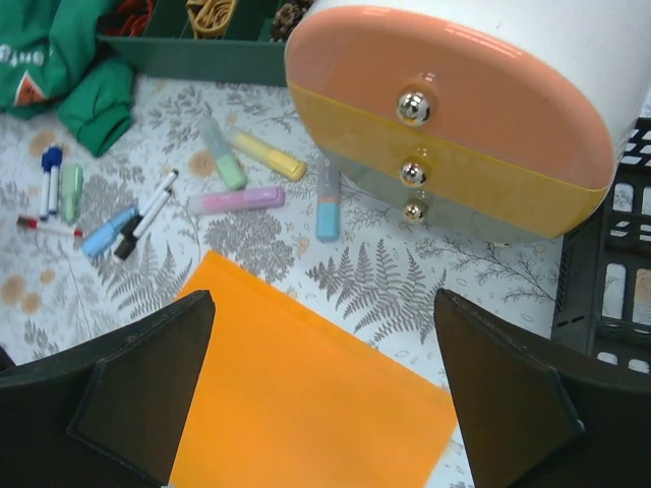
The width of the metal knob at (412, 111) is 1.8cm.
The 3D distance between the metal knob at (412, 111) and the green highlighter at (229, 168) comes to 30.4cm.
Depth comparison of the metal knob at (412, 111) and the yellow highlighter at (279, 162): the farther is the yellow highlighter.
